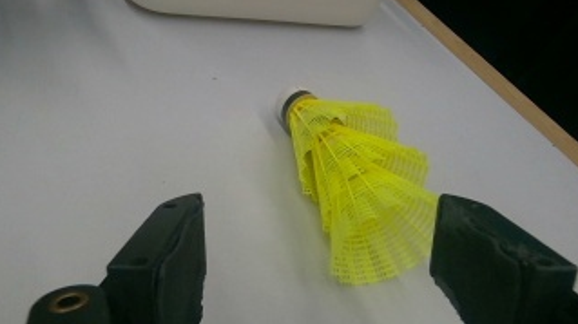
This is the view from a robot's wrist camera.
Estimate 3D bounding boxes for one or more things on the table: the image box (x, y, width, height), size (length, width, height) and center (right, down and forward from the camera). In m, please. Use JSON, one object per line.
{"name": "yellow shuttlecock", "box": [277, 91, 160, 193], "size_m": [0.122, 0.055, 0.054], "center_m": [0.028, 0.002, 0.219]}

